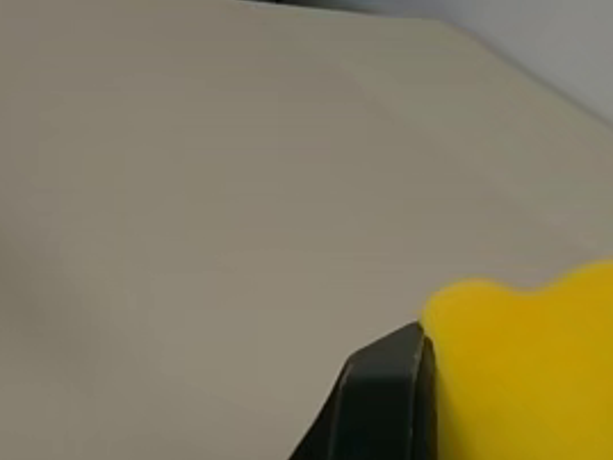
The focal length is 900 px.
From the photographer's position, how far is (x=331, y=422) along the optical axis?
0.08 metres

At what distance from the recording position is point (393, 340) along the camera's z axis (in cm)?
9.4

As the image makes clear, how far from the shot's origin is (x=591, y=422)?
8.7 centimetres

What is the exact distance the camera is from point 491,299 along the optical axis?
9.7 cm
